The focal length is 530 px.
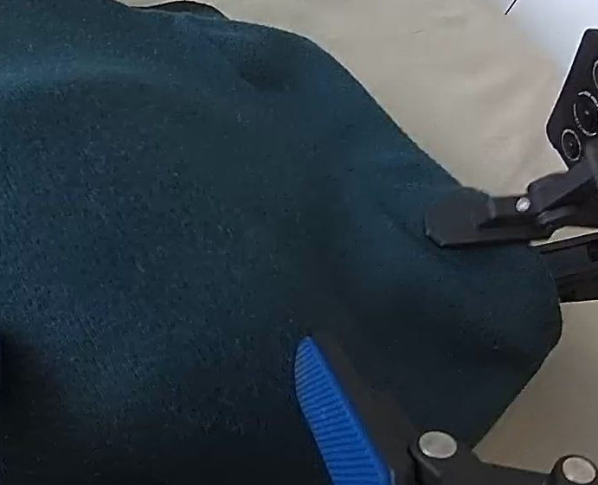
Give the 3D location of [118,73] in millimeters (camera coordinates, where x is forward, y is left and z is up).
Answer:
(168, 61, 59)

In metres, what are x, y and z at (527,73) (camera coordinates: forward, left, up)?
(0.649, -0.322, 0.213)

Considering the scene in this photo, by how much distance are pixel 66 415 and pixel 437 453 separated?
0.077 meters

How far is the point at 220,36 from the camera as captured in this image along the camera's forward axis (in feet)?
0.803

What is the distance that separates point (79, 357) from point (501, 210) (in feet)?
0.607

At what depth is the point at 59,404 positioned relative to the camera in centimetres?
10.5

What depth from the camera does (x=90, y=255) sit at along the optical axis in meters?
0.124

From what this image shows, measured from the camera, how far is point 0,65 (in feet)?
0.482

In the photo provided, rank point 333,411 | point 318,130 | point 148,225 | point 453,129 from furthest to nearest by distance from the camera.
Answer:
point 453,129, point 318,130, point 148,225, point 333,411

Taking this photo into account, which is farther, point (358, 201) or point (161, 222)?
point (358, 201)

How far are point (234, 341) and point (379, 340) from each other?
6.6cm

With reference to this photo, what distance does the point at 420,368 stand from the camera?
0.186 meters

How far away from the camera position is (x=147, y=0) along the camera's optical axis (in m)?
0.285

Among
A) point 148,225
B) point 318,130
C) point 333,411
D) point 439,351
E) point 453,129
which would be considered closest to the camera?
point 333,411

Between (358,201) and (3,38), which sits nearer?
(3,38)

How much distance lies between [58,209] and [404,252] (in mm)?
134

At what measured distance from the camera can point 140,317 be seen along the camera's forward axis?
0.123m

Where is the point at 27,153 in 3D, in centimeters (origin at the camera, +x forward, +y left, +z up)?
(12.7, 7.2, 2.4)

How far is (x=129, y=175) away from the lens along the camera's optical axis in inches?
5.60

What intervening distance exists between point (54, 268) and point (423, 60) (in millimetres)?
423

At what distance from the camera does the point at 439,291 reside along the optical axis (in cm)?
20.3

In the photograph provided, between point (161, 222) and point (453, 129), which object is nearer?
point (161, 222)

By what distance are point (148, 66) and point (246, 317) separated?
0.371 ft
